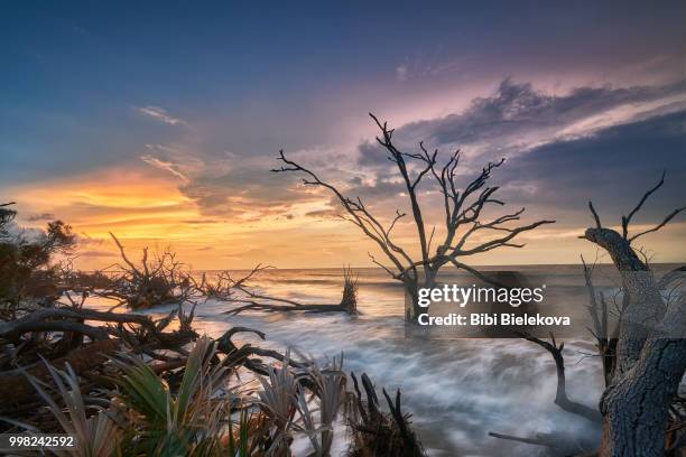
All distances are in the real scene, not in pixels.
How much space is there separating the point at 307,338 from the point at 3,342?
23.4ft

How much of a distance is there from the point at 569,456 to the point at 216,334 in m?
8.73

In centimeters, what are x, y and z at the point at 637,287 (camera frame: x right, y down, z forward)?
(219, 44, 319)

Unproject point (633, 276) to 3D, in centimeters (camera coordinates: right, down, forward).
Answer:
(219, 36, 323)

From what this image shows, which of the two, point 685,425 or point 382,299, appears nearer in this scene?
point 685,425

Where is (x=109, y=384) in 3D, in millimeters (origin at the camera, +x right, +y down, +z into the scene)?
(-1912, 1279, 3512)

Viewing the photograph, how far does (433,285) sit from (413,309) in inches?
67.5

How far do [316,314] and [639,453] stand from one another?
12887 millimetres

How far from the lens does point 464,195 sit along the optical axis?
40.8ft

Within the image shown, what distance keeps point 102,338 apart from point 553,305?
69.1 feet

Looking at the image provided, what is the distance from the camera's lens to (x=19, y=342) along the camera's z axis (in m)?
4.11

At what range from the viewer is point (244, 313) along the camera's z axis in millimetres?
16047

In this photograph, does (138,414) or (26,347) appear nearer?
(138,414)

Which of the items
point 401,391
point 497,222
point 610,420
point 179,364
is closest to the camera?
point 610,420

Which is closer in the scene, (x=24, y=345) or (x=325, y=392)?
(x=325, y=392)

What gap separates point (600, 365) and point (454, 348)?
274cm

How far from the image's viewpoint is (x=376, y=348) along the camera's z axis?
9.35m

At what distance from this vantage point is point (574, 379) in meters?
6.81

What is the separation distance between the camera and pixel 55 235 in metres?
21.5

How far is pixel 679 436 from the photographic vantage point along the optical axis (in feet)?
11.0

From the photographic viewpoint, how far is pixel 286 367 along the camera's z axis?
2764 mm

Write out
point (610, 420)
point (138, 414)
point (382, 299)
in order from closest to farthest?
point (138, 414) → point (610, 420) → point (382, 299)

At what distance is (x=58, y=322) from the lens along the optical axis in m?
3.78
